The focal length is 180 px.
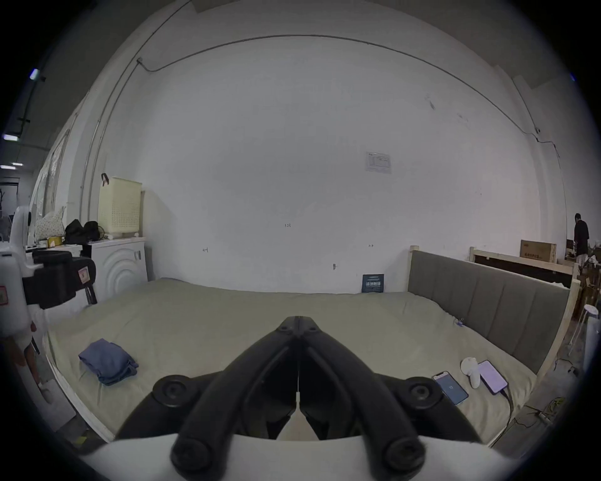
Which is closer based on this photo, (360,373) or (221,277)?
(360,373)

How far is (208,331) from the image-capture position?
2.044ft

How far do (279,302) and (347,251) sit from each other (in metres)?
0.58

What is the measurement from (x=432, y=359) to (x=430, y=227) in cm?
115.4

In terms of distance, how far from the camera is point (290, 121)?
46.34 inches

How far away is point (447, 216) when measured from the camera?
1222 millimetres

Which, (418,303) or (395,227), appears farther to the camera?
(395,227)

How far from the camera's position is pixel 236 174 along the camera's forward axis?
1.21 m

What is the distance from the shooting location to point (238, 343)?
0.58 metres

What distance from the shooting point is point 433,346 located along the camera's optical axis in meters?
0.48

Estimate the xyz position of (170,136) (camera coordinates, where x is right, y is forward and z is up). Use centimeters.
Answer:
(-122.0, 117.8, 97.4)

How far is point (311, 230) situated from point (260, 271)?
47.0cm

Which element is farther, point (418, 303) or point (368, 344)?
point (418, 303)

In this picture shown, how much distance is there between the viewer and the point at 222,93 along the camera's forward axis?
3.757 feet

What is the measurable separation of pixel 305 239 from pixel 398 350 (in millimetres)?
897

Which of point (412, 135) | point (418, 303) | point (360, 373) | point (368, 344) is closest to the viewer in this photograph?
point (360, 373)

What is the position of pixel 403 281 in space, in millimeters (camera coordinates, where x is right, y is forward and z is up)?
(826, 1250, -324)

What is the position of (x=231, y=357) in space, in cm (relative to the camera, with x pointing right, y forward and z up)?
(-23.5, 49.1, -39.5)

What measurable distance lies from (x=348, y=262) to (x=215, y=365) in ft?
3.45

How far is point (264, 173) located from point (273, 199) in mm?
199

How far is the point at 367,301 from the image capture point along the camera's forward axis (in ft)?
3.34

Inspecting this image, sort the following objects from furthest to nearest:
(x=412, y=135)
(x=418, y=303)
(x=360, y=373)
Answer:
1. (x=412, y=135)
2. (x=418, y=303)
3. (x=360, y=373)

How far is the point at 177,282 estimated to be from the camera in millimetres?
1180
